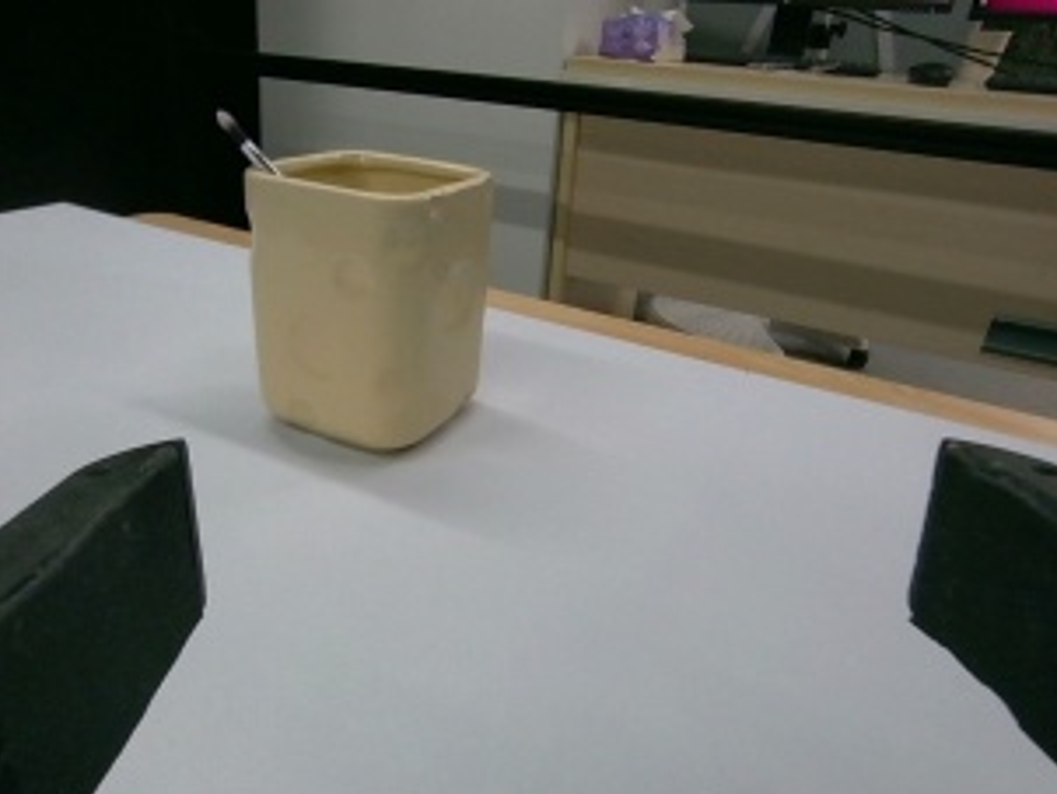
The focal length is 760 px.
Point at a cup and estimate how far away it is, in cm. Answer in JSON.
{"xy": [369, 299], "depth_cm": 28.4}
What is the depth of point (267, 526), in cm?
27.4
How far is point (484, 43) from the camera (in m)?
1.463
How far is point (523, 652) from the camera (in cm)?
22.7
